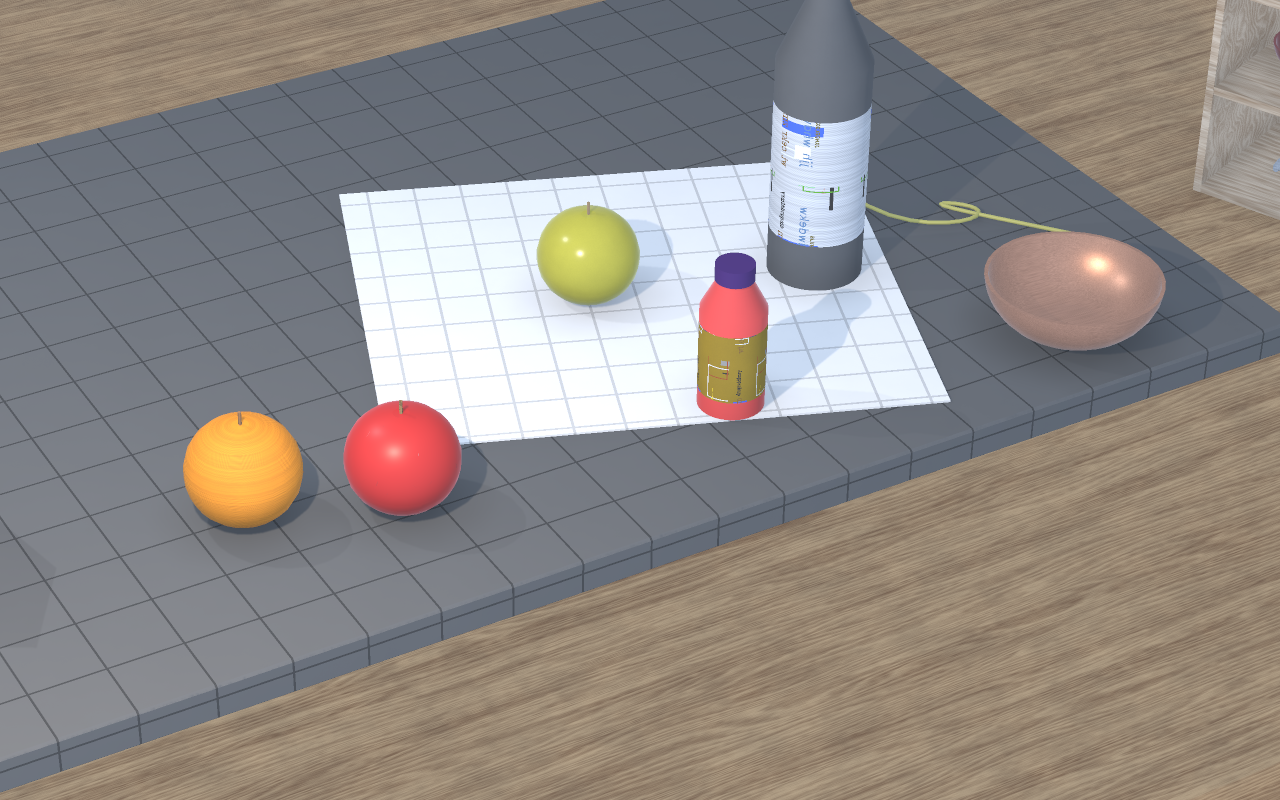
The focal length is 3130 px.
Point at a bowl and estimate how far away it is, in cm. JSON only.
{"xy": [1073, 289], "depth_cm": 246.1}
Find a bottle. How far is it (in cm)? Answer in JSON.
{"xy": [732, 341], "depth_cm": 227.5}
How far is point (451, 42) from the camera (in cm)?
281.4
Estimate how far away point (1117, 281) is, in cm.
245.1
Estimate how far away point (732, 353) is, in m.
2.281
